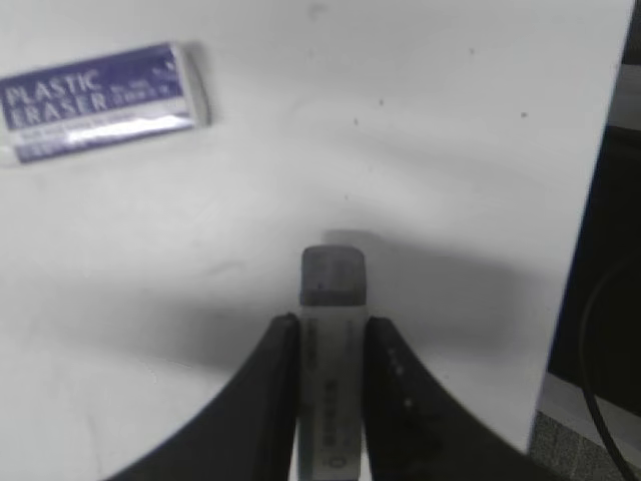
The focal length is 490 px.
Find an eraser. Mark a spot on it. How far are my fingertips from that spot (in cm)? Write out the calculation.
Where the fingertips would meet: pixel (332, 366), depth ≈ 12.0 cm
Eraser: pixel (143, 92), depth ≈ 11.3 cm
Forward = object depth - fingertip depth = 11.3 - 12.0 = -0.7 cm
Right of the fingertips ≈ -4.3 cm
Down from the fingertips ≈ -6.5 cm
Straight-line distance = √(forward² + right² + down²) = √((-0.7)² + (-4.3)² + (-6.5)²) = 7.8 cm
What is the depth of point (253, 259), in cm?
12.7
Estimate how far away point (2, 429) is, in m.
0.14
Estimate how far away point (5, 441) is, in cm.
13.6
